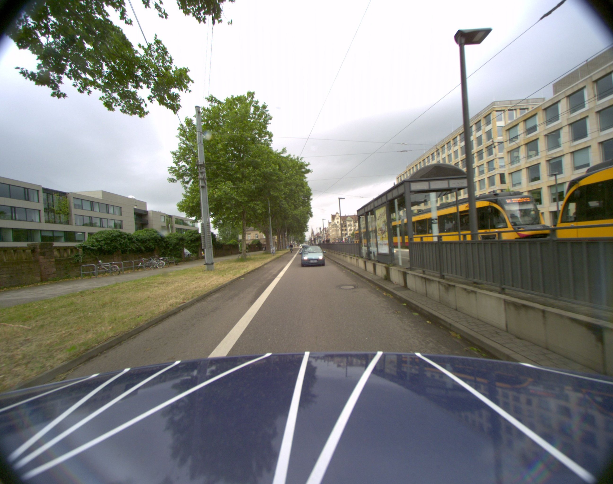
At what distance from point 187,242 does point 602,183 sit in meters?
35.8

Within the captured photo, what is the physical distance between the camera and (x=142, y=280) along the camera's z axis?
1195 cm

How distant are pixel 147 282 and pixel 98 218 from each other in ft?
199

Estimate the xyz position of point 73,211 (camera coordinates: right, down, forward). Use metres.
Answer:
(-50.89, -7.06, 46.72)

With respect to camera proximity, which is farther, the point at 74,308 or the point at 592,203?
the point at 592,203

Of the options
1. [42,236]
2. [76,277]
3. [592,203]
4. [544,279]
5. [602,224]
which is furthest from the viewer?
[42,236]

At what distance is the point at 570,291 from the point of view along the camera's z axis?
2.38m

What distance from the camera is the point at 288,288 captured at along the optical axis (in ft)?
26.9

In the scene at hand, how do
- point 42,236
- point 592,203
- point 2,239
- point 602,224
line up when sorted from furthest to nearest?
point 42,236 > point 2,239 > point 592,203 > point 602,224

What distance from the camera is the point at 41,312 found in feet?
20.7

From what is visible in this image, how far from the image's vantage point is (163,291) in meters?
8.49

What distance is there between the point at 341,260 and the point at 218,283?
10.0 meters

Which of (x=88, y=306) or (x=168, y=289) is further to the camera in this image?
(x=168, y=289)

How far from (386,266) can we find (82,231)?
220 ft

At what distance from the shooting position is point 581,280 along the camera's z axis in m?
2.27

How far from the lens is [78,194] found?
158 feet

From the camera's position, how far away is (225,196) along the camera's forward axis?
17.4 metres

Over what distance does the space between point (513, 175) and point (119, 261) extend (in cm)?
5553

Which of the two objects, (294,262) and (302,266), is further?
(294,262)

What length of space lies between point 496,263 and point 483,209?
41.6 feet

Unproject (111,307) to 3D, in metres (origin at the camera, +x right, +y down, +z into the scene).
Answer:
(-5.81, 1.85, 6.37)

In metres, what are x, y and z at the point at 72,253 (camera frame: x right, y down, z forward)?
(-15.69, 0.63, 14.37)

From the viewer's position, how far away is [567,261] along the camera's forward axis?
2.36 metres
